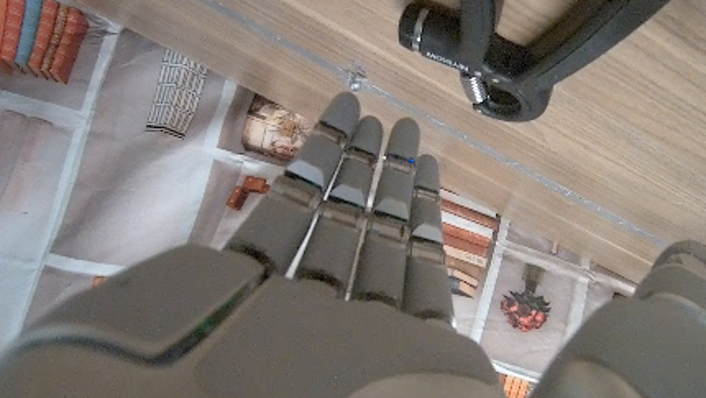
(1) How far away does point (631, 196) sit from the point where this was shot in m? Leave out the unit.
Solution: 0.303
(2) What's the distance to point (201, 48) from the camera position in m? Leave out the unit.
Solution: 0.550
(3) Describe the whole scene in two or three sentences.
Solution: A grey robotic hand with jointed fingers reaches over a surface that is partly wood-grained and partly covered by a printed sheet. The sheet shows pictures of shelves with books and decorative items. A black object with a metal spring lies on the wood-grained part.
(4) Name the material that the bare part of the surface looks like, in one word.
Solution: Wood
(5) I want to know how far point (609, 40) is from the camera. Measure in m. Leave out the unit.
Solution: 0.137
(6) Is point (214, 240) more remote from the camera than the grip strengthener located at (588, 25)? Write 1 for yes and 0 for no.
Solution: 1
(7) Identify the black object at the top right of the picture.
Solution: It looks like a black hand grip strengthener with a metal spring.
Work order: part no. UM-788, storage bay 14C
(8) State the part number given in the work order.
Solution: The part number is UM-788.
